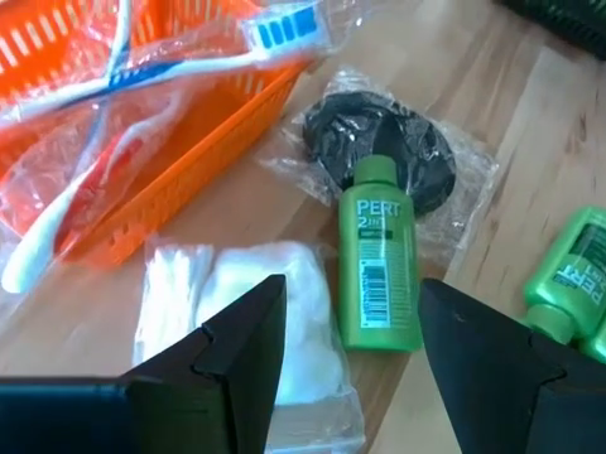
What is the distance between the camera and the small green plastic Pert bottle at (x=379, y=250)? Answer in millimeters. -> 196 mm
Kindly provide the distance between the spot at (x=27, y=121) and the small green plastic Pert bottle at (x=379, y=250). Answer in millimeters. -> 165 mm
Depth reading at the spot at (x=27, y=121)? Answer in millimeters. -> 176 mm
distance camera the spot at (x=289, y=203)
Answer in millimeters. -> 226 mm
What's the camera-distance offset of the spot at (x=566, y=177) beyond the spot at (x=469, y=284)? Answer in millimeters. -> 52 mm
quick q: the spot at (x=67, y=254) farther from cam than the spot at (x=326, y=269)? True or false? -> false
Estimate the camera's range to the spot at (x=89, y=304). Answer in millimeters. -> 185 mm
